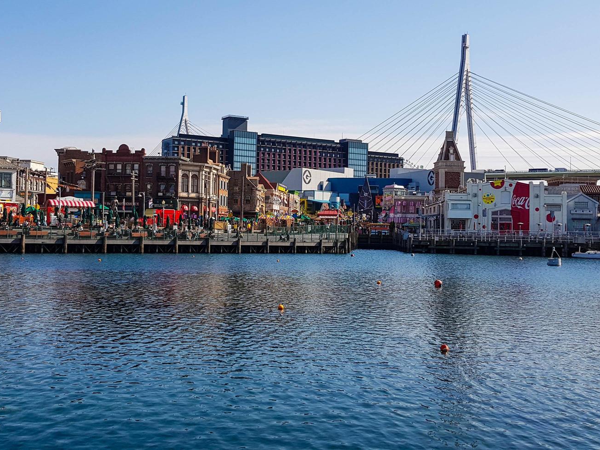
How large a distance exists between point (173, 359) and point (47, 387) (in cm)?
568

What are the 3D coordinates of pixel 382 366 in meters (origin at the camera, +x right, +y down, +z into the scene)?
(3.20, 5.48, 27.30)

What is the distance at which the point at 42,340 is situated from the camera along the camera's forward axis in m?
29.9

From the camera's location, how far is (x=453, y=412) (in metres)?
21.8

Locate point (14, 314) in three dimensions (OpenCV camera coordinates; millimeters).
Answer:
(-14972, 4686, 36463)

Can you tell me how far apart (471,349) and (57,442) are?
1897 centimetres

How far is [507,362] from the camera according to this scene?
28426 millimetres

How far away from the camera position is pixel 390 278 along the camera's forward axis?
64.5 m

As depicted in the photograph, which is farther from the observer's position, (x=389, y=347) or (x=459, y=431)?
(x=389, y=347)

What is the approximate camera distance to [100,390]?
22.8 metres

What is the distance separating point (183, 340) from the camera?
31.1 metres

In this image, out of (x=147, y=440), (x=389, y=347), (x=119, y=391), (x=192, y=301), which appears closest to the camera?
(x=147, y=440)

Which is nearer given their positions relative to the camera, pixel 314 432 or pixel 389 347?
pixel 314 432

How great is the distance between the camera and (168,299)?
4400cm

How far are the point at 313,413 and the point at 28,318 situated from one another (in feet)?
65.4

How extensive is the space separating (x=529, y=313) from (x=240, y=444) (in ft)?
91.7

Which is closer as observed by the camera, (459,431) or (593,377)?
(459,431)

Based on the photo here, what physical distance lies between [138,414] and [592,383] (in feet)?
52.4

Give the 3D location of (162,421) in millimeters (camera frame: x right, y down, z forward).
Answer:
(-3962, 5659, 20098)

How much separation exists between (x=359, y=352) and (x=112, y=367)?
10.1m

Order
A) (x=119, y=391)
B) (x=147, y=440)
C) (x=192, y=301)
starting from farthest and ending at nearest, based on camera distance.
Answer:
(x=192, y=301) → (x=119, y=391) → (x=147, y=440)

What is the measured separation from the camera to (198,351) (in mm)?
29171

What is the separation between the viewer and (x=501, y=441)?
1929 centimetres
